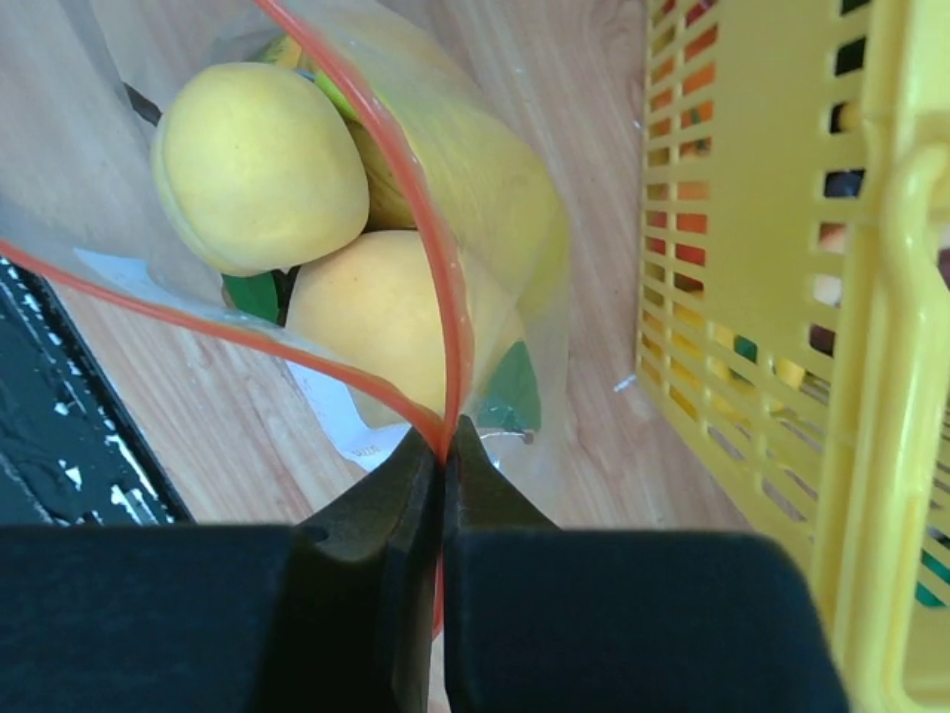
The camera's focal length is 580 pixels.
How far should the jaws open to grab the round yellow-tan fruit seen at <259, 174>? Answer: Somewhere near 5.4cm.
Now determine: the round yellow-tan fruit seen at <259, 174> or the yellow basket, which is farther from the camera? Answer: The yellow basket is deeper.
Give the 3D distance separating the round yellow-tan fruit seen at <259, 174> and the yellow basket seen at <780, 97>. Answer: 16.8cm or so.
